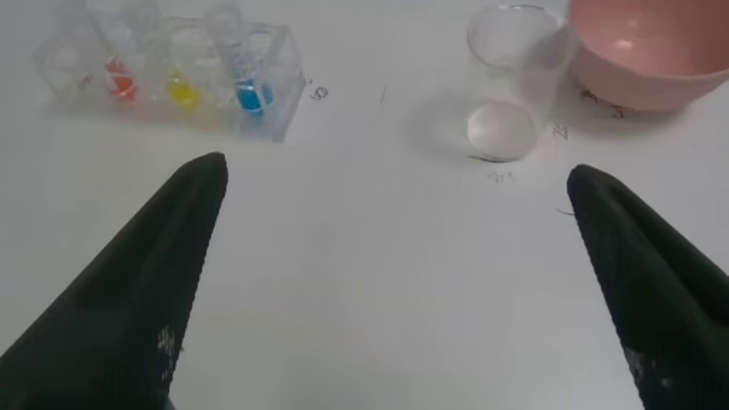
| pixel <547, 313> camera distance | 13 inches |
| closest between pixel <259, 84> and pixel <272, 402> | pixel <272, 402> |
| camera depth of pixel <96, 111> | 19 inches |
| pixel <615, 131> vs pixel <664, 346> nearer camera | pixel <664, 346> |
